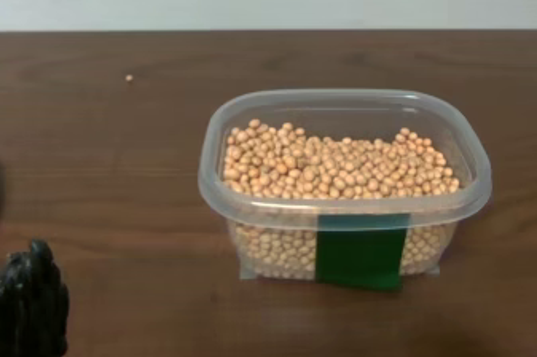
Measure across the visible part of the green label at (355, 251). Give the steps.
Real span ≈ 4.6 cm
Endpoints: (316, 251), (402, 251)
Span in pixels = 402 - 316 = 86 px
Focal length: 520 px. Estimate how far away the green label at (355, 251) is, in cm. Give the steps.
Distance = focal length · real span / span in pixels = 520 · 4.6 / 86 = 27.8 cm
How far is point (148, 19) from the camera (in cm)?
60.8
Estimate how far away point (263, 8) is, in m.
0.610
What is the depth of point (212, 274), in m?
0.309
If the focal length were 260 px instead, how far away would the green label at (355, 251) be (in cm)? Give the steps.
Distance = focal length · real span / span in pixels = 260 · 4.6 / 86 = 13.9 cm
